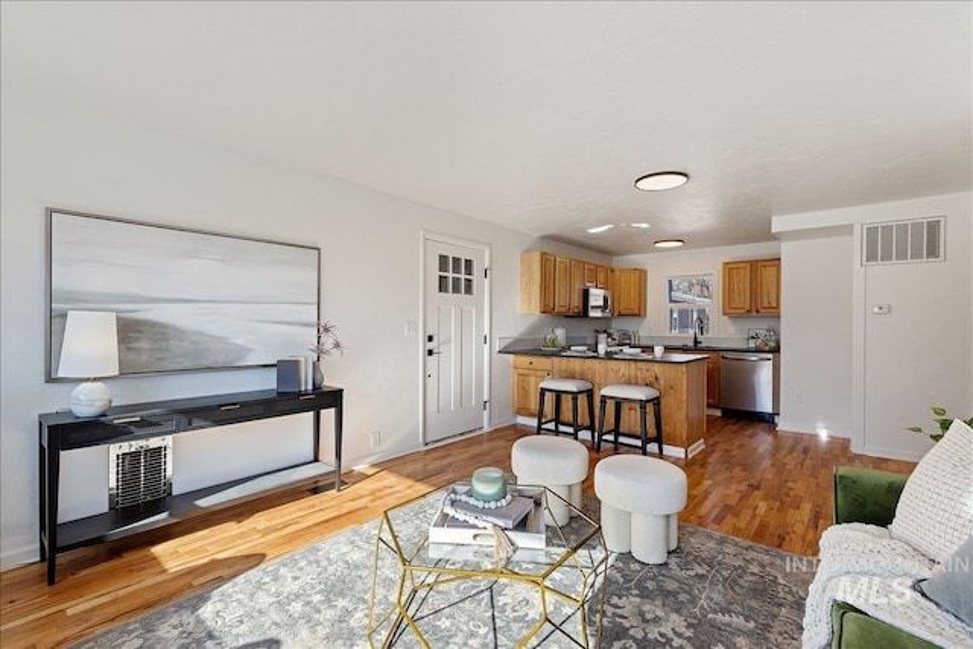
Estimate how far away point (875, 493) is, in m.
1.852
